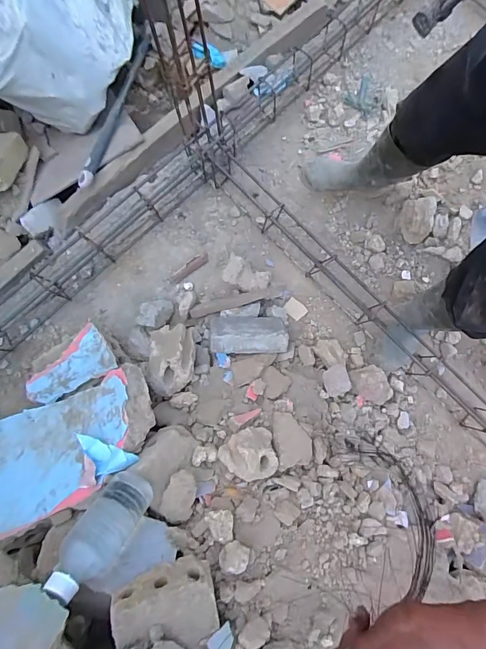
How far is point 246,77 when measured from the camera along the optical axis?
50.15 inches

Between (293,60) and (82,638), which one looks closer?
(82,638)

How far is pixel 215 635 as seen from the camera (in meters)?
0.699

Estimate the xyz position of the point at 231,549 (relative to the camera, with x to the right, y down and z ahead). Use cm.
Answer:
(-1.9, 43.1, 75.9)

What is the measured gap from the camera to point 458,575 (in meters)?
0.842

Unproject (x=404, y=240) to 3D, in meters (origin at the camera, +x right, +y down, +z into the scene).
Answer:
(0.485, -0.250, 1.134)

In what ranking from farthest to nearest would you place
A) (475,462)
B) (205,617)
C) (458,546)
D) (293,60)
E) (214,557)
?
(293,60) → (475,462) → (458,546) → (214,557) → (205,617)

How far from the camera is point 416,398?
1.099 metres

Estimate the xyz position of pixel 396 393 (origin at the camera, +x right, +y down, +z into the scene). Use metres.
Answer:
(0.443, 0.198, 1.093)

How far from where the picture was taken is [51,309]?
120.8 cm

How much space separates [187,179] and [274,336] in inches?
22.23

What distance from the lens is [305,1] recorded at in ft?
4.496

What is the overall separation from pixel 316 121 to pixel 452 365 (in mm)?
896

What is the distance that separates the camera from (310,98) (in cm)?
129.2

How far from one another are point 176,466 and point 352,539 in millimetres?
409

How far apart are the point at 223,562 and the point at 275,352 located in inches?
19.89

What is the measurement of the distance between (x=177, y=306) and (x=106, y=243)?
27.3 cm

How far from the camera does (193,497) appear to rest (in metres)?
0.846

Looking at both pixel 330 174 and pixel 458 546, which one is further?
pixel 330 174

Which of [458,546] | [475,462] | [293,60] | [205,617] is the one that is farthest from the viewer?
[293,60]

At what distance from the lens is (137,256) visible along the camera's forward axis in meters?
1.240

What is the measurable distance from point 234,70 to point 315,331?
2.911 ft

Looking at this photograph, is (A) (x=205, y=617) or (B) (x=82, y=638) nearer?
(A) (x=205, y=617)
